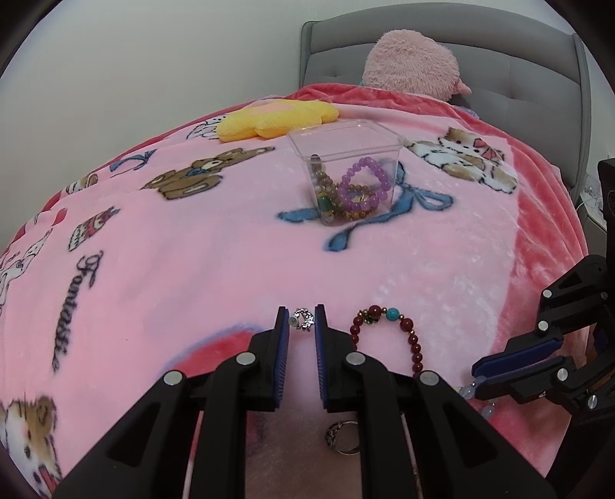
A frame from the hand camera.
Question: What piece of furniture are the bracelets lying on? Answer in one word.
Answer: Bed

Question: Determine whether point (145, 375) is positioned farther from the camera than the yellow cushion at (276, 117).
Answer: Nope

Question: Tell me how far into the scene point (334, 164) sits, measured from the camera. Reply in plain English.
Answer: Somewhere near 17.8 centimeters.

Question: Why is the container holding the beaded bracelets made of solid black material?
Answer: It isn't black; it's clear.

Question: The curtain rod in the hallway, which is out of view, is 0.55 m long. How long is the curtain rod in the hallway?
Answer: The curtain rod in the hallway is 0.55 m long.

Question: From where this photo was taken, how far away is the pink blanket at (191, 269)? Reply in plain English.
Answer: 17.8 centimeters.

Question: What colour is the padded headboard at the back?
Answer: The padded headboard is grey.

